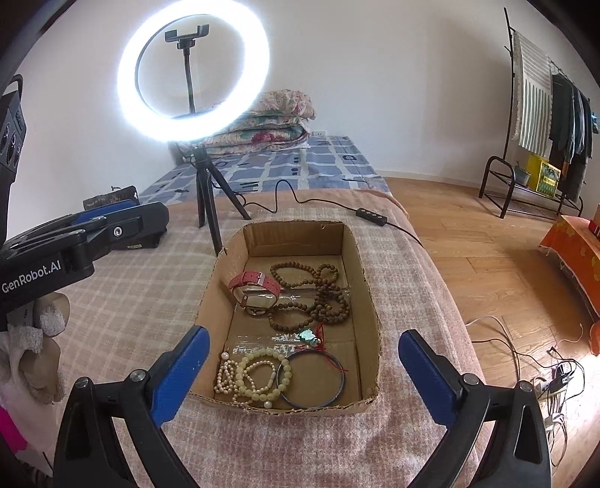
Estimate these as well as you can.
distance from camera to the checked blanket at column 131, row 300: 12.4 inches
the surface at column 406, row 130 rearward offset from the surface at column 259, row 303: 42.3 inches
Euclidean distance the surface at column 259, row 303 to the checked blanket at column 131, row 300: 9.5 inches
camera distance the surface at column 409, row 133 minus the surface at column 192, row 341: 50.2 inches
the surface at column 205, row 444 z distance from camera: 6.4 inches
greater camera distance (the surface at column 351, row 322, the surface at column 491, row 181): the surface at column 491, row 181
